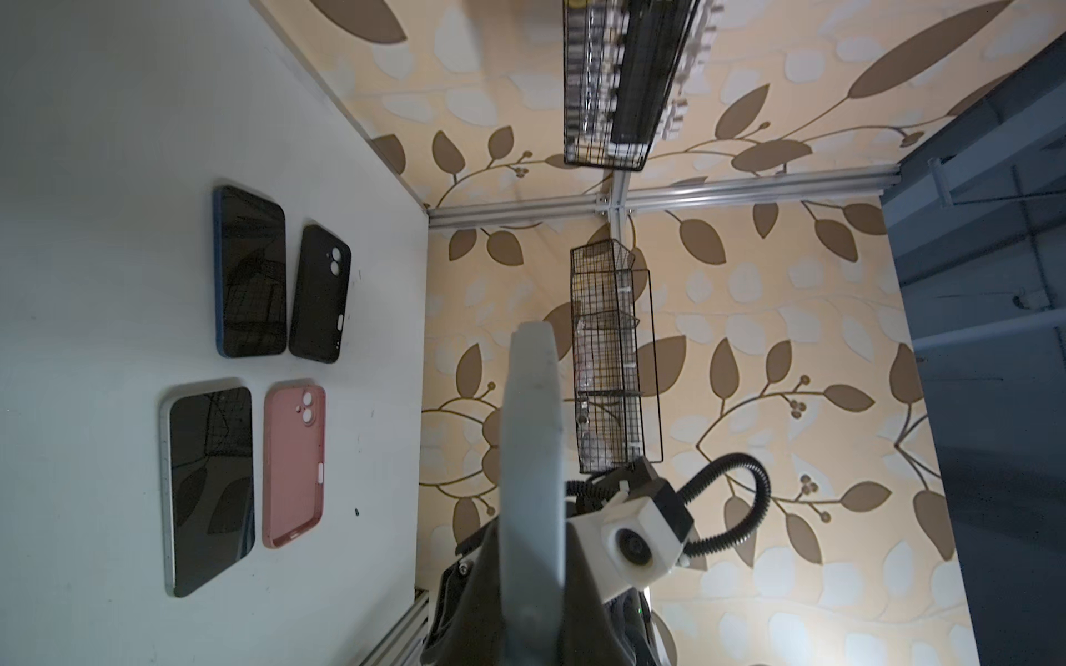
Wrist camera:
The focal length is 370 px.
**Question:** For my lab report, what is the width of the phone @ (250,218)? Measure in cm. A rough figure will do. Tell me briefly.
**Answer:** The phone @ (250,218) is approximately 7 cm in width.

**Question:** i need the depth for the black case @ (320,299)
Measure in cm. A rough figure will do. Tell me briefly.
**Answer:** The black case @ (320,299) sits 45 cm from the camera.

